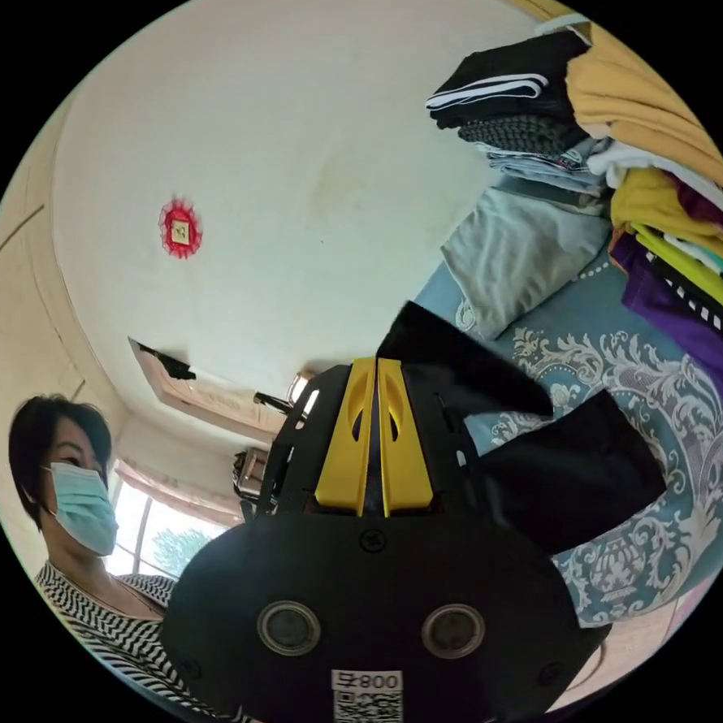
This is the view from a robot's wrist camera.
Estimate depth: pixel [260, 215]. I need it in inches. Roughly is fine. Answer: I'd say 29 inches.
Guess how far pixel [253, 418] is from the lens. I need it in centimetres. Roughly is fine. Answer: 212 centimetres or so.
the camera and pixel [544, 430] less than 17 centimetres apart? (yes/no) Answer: no
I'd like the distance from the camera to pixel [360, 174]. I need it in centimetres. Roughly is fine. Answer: Its depth is about 62 centimetres.
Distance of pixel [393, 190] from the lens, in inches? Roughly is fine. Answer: Looks like 26 inches.
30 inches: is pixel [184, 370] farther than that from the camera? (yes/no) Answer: yes
